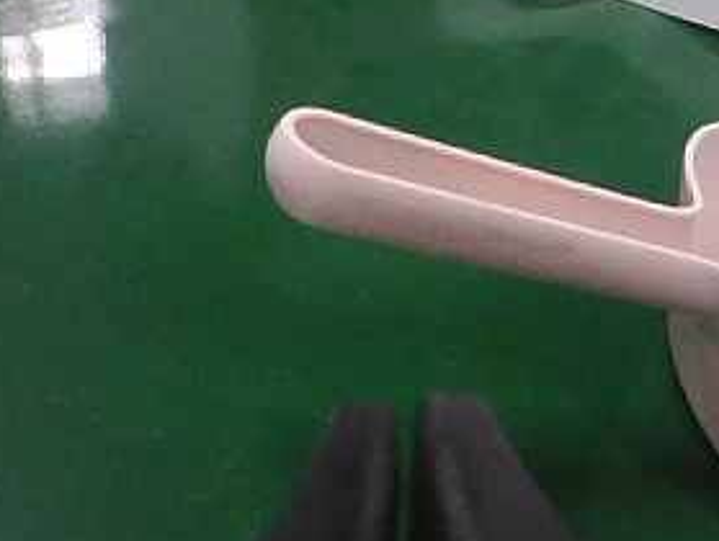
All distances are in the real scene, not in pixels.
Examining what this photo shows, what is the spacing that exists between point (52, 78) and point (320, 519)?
43.3 cm

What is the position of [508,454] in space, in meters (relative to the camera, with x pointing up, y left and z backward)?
(-0.015, -0.012, -0.103)

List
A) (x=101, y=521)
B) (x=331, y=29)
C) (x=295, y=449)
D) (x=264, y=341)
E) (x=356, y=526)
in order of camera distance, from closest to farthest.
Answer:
(x=356, y=526) < (x=101, y=521) < (x=295, y=449) < (x=264, y=341) < (x=331, y=29)

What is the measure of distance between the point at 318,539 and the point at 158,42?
1.558 ft

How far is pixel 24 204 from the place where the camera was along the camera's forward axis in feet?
1.376

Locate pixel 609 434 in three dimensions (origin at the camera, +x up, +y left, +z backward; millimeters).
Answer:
(-46, -70, -358)

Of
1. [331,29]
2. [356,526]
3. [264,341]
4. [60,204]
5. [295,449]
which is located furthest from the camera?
[331,29]

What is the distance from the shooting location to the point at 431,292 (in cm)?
40.5

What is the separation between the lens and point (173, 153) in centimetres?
46.1

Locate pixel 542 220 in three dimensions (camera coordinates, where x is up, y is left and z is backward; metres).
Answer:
(0.011, -0.042, -0.293)

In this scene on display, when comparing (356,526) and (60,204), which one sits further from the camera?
(60,204)

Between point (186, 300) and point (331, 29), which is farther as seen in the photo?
point (331, 29)

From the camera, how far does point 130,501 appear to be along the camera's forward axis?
0.314 meters

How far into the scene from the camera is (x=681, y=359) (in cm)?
35.3

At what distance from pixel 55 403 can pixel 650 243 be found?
159 millimetres

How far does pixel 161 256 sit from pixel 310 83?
0.492 ft

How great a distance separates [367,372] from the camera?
1.204ft

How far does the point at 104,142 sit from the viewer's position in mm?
460

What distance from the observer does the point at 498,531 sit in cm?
9.1

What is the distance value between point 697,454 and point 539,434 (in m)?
0.044

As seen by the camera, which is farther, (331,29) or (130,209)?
(331,29)

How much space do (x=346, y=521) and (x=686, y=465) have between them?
0.904ft

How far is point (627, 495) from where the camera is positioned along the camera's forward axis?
1.111ft
